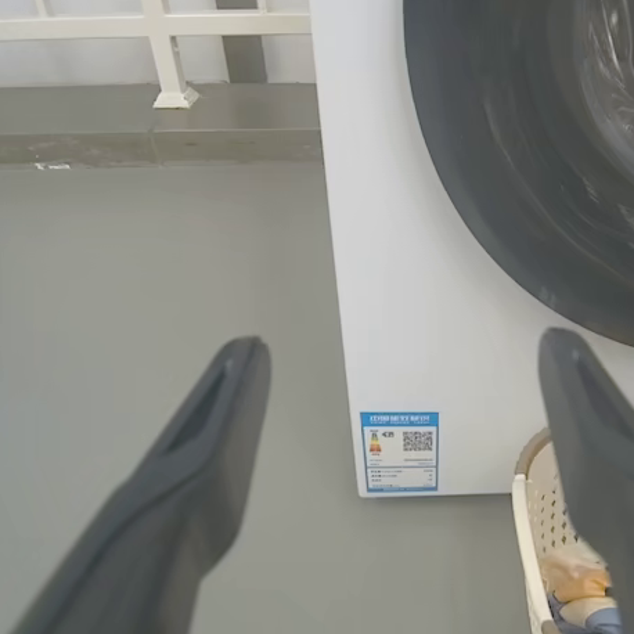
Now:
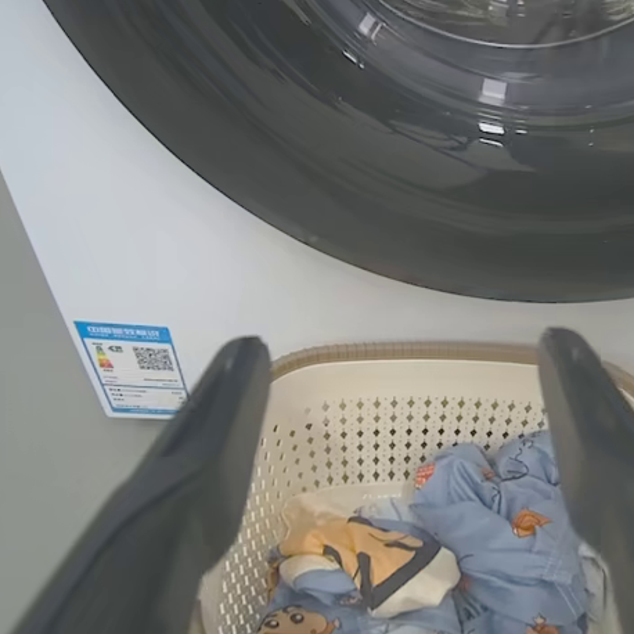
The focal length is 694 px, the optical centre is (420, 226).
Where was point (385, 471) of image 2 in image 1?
hidden
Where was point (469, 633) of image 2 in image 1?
out of view
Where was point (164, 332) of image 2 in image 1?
[433, 417]
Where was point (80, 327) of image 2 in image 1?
[364, 417]
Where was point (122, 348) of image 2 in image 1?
[394, 433]
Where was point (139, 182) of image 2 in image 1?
[444, 290]
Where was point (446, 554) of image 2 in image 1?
out of view
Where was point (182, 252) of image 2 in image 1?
[464, 347]
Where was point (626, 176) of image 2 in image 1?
out of view
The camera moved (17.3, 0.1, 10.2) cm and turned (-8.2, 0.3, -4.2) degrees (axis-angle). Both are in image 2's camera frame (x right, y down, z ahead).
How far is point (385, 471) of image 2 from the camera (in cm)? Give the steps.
In image 1: hidden, so can't triangulate
Estimated depth ~ 52.2 cm
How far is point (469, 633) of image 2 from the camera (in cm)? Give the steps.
In image 1: out of view, so can't triangulate
Estimated depth ~ 40.3 cm
